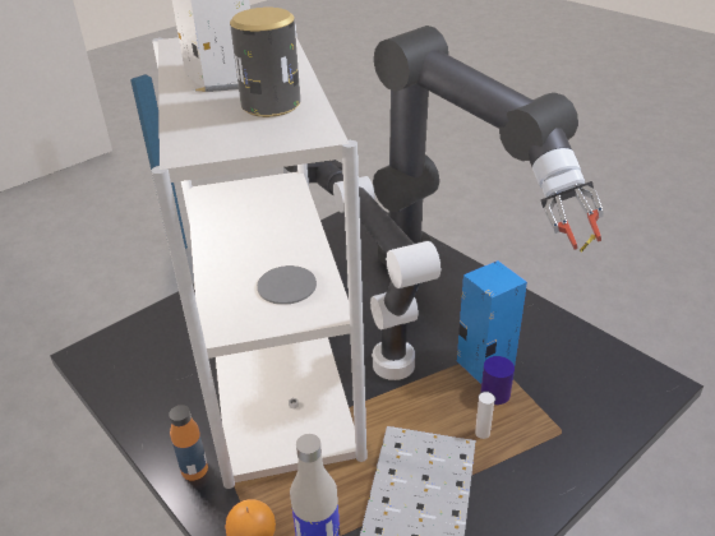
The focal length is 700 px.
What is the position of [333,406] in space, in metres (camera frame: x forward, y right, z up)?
(1.170, -0.039, -0.231)

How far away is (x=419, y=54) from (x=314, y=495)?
758 millimetres

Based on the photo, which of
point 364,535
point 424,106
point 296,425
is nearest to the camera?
point 364,535

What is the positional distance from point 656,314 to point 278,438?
6.187 feet

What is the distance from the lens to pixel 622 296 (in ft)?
8.699

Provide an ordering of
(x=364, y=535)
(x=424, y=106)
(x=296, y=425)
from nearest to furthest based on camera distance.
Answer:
1. (x=364, y=535)
2. (x=296, y=425)
3. (x=424, y=106)

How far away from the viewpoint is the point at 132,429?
1.164 m

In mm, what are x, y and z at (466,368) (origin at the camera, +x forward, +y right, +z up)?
(1249, 193, -177)

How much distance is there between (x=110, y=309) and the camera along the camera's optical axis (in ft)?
8.760

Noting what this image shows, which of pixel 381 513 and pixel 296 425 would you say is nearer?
pixel 381 513

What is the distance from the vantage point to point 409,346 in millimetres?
1256

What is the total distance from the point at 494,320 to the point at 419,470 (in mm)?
266

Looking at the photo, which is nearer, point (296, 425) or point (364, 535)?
point (364, 535)

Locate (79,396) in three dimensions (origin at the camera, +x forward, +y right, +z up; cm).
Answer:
(124.1, -49.6, -22.9)

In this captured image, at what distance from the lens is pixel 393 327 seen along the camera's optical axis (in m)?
1.181

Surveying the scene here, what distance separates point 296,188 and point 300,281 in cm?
27.1

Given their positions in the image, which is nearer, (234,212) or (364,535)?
(364,535)

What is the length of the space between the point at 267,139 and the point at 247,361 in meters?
0.571

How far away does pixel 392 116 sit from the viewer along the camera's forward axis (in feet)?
4.340

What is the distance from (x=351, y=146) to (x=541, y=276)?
2124 millimetres

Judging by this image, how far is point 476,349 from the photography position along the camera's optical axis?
1.197m

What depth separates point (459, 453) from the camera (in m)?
1.092

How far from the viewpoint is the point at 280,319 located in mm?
947
